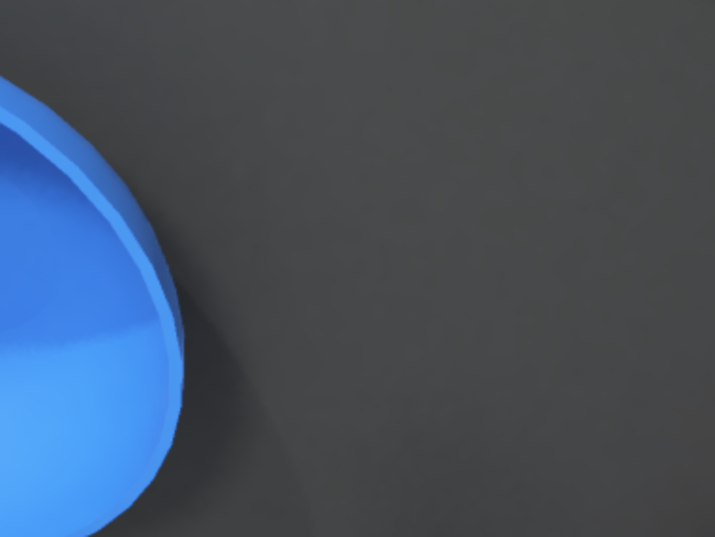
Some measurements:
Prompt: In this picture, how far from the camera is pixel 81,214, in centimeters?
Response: ~21.2 cm

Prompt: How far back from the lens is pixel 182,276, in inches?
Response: ~9.0 in

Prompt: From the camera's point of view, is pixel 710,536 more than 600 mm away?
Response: No

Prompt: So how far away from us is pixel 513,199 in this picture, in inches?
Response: ~8.5 in

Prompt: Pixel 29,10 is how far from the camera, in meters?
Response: ~0.190 m

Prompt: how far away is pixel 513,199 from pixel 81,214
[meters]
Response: ~0.120 m

